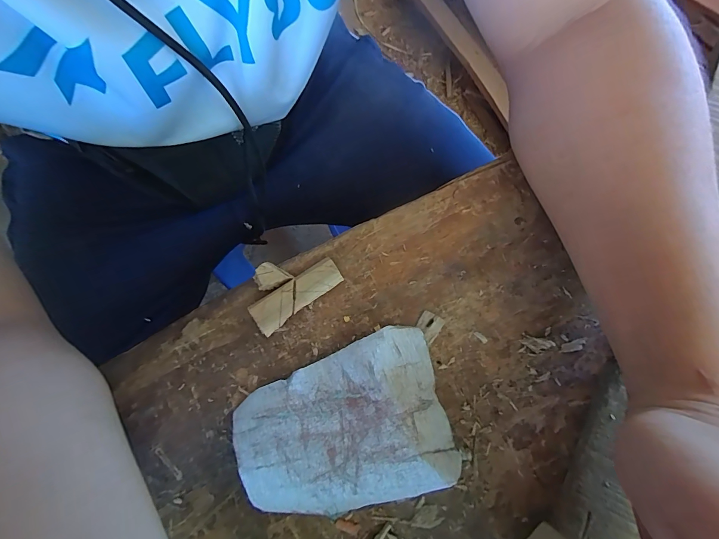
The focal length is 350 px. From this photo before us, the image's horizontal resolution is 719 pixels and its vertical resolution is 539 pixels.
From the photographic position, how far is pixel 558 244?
0.23 meters

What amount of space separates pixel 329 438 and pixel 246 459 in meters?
0.05

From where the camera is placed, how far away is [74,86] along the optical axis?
21.8 centimetres

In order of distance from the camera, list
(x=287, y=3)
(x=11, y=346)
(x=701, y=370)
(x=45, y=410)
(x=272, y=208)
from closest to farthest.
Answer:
(x=701, y=370) < (x=45, y=410) < (x=11, y=346) < (x=287, y=3) < (x=272, y=208)

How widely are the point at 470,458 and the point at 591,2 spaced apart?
10.64 inches

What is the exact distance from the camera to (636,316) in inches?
6.46

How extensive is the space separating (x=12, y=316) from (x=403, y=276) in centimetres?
23.5

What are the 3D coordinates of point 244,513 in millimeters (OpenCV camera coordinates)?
(-65, 137, 199)

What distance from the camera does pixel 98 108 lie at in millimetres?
237

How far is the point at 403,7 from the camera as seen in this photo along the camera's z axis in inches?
46.88

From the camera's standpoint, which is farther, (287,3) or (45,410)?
(287,3)

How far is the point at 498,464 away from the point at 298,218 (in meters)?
0.33

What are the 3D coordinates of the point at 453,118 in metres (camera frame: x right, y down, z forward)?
(0.124, -0.198, 0.463)

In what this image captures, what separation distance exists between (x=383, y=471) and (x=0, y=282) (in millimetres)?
252

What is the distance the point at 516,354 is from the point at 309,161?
1.050ft

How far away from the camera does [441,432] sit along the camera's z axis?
19.9 cm

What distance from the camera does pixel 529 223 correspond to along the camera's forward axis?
24.0cm

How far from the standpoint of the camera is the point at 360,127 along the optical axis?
42.8 centimetres

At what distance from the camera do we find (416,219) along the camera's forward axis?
24.5 cm

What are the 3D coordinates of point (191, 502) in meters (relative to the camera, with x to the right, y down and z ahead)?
(-0.095, 0.133, 0.201)

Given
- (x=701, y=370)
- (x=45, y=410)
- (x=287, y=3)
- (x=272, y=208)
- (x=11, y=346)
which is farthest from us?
(x=272, y=208)

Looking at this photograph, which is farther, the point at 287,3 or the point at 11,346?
the point at 287,3
